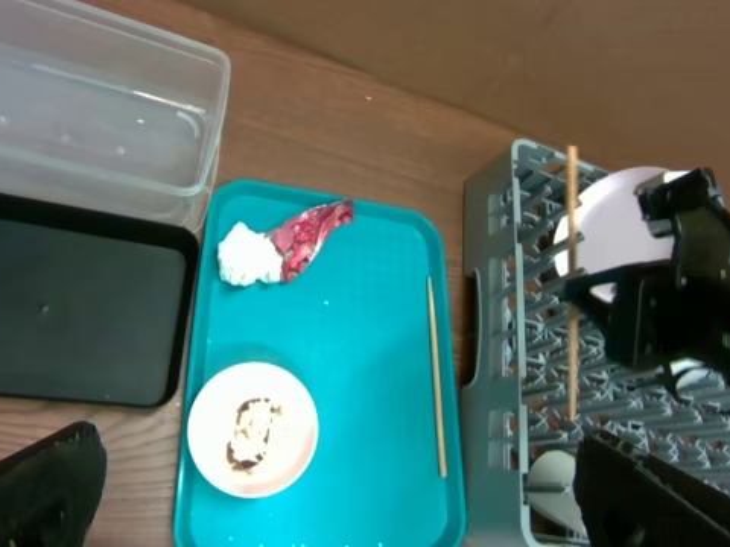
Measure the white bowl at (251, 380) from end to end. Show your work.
Real size ≈ 12.2 cm
Endpoints: (206, 477), (300, 383)
Size in the image = √((300 − 206)² + (477 − 383)²) = 133 px
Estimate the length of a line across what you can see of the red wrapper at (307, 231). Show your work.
Real size ≈ 4.5 cm
Endpoints: (294, 217), (321, 245)
Size in the image = √((321 − 294)² + (245 − 217)²) = 39 px
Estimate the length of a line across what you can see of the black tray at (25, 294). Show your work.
Real size ≈ 18.3 cm
Endpoints: (9, 394), (33, 201)
Size in the image = √((33 − 9)² + (394 − 201)²) = 194 px
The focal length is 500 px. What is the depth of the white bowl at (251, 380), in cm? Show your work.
Distance = focal length × real size / size in the image = 500 × 12.2 / 133 = 45.9 cm
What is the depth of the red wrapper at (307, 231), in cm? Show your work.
Distance = focal length × real size / size in the image = 500 × 4.5 / 39 = 57.7 cm
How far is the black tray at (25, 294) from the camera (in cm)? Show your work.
Distance = focal length × real size / size in the image = 500 × 18.3 / 194 = 47.2 cm
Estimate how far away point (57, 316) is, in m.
0.471
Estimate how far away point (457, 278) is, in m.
0.660
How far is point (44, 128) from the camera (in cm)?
53.0
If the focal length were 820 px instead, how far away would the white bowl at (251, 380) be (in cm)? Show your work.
Distance = focal length × real size / size in the image = 820 × 12.2 / 133 = 75.2 cm
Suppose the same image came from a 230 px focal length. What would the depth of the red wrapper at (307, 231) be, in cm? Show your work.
Distance = focal length × real size / size in the image = 230 × 4.5 / 39 = 26.5 cm
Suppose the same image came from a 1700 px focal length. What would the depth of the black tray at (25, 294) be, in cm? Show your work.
Distance = focal length × real size / size in the image = 1700 × 18.3 / 194 = 160.4 cm
